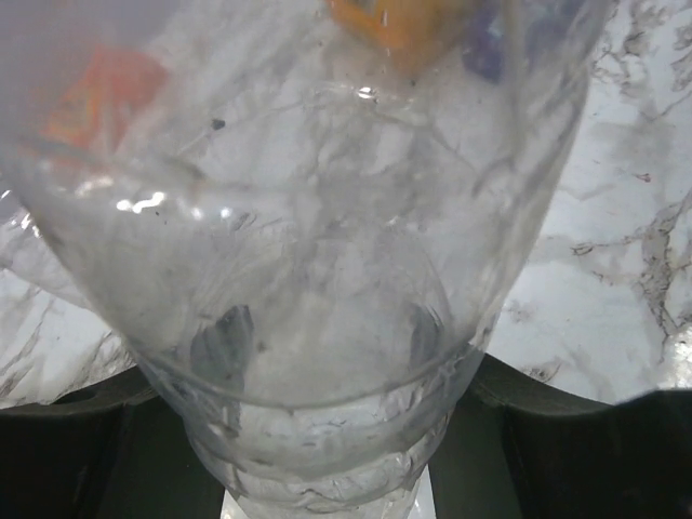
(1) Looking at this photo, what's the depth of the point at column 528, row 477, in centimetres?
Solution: Approx. 5.7 centimetres.
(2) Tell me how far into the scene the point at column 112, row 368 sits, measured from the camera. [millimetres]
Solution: Approx. 348 millimetres.
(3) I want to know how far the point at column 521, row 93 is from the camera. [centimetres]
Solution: Approx. 32.9 centimetres.
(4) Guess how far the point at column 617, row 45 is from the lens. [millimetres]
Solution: Approx. 337 millimetres.
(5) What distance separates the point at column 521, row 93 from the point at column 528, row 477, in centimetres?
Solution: Approx. 33.6 centimetres.
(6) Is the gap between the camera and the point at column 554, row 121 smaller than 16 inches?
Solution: Yes.
